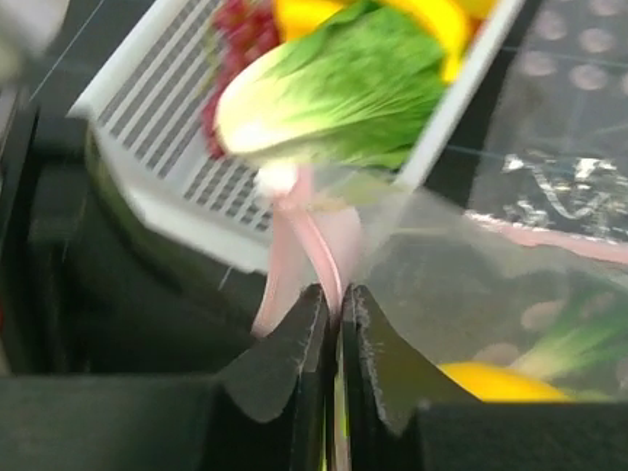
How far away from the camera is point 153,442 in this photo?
0.107ft

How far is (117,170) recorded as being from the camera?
45.2 centimetres

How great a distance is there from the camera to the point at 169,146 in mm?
484

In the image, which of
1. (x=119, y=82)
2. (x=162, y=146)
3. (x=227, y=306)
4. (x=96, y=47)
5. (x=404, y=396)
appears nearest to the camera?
(x=404, y=396)

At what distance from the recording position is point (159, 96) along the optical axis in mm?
465

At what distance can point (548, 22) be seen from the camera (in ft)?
1.518

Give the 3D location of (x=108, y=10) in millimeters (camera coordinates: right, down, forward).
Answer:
(-227, -249, 637)

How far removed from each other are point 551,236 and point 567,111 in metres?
0.107

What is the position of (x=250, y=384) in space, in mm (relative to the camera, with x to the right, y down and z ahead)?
(-9, 21, 80)

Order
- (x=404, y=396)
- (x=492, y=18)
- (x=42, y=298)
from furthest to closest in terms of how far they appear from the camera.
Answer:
(x=492, y=18) → (x=42, y=298) → (x=404, y=396)

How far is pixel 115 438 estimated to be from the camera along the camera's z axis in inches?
1.29

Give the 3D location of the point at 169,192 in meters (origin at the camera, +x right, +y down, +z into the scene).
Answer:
(-0.122, -0.036, 0.489)

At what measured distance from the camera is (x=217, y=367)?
0.571 ft

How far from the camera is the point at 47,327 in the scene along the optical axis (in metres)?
0.133

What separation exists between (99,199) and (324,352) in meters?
0.078

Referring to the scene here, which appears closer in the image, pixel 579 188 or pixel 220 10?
pixel 579 188

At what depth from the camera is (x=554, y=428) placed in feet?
0.106

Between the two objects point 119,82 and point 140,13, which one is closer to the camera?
point 119,82

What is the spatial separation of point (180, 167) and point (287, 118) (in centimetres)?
13.1

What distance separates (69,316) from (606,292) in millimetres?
335

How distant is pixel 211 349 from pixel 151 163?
1.092ft

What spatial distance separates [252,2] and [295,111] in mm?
131

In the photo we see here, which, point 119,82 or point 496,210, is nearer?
point 496,210
